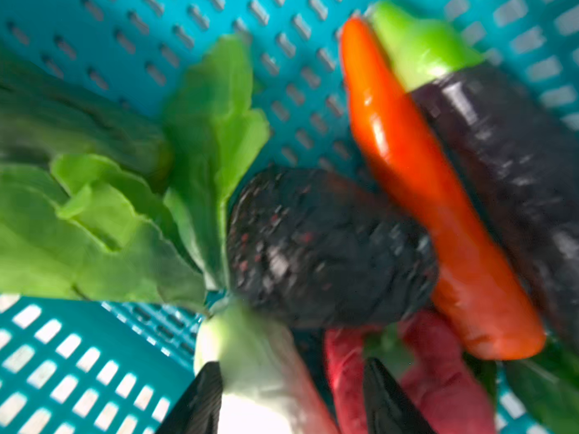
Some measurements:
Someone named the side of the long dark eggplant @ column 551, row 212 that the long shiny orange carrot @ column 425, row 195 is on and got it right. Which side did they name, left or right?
Left
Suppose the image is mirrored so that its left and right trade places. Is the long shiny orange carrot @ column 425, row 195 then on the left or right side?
Left
